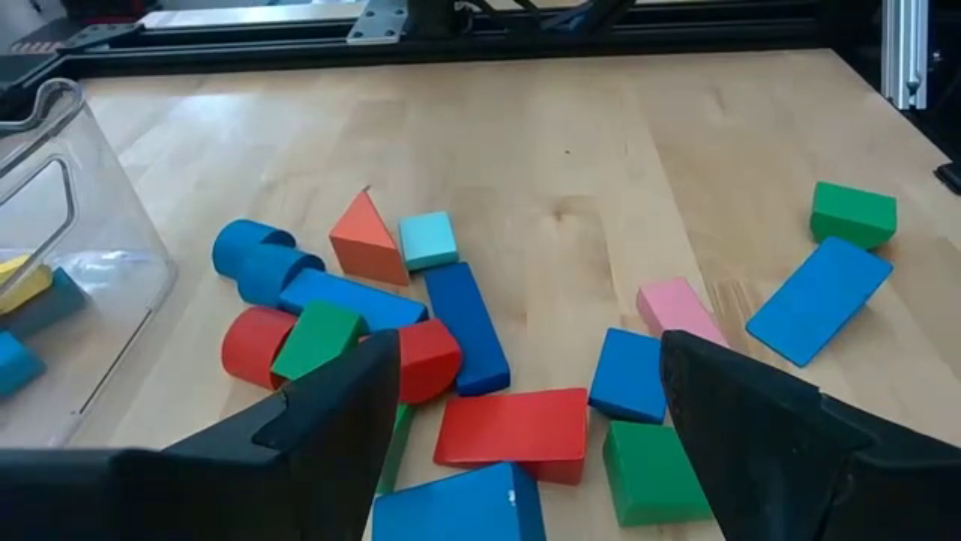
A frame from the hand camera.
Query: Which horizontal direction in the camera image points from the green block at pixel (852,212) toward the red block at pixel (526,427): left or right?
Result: left
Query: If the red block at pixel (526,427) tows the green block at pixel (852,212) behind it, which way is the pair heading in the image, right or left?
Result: left
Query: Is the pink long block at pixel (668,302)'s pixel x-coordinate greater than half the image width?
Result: yes
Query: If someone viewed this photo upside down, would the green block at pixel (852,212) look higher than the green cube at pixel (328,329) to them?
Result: no
